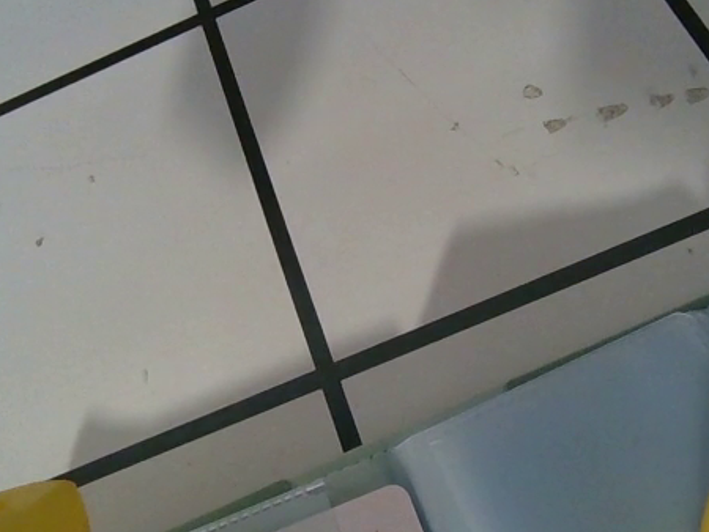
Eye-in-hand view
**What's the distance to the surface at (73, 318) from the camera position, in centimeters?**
Roughly 14 cm from the viewpoint.

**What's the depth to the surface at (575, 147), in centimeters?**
About 13 cm from the camera.

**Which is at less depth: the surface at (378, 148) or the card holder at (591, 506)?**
The card holder at (591, 506) is the nearer one.

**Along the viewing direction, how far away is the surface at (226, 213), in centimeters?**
Roughly 14 cm from the viewpoint.

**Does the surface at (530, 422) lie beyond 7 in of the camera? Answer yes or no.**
no

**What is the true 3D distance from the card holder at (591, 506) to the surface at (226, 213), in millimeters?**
Estimated: 95 mm.

